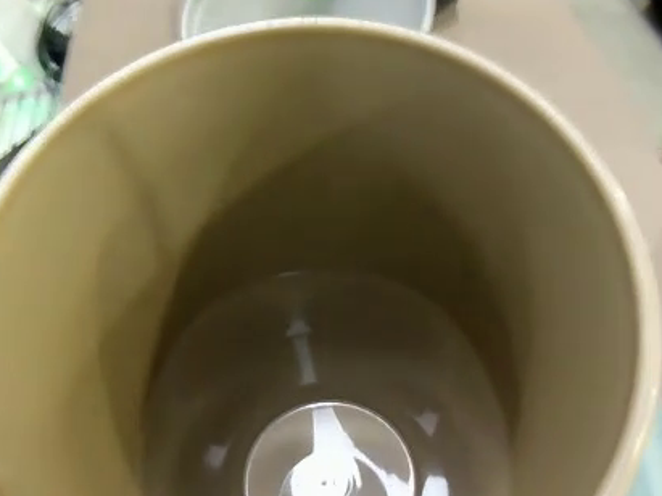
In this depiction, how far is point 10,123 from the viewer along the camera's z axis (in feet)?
2.52

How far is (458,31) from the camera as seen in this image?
1.938ft

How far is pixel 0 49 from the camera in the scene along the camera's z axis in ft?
2.50

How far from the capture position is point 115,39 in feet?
2.04

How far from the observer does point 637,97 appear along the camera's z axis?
5.483ft

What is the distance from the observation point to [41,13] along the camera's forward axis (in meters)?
0.82

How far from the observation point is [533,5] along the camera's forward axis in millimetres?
617
